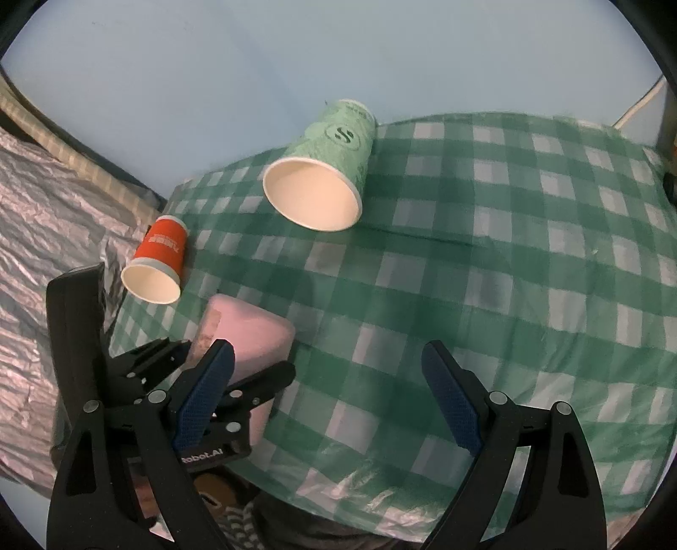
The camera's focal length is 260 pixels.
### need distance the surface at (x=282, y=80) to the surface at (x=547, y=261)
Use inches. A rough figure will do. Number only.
13

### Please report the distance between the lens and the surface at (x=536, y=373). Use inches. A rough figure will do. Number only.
5

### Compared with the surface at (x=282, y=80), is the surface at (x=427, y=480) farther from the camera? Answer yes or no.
No

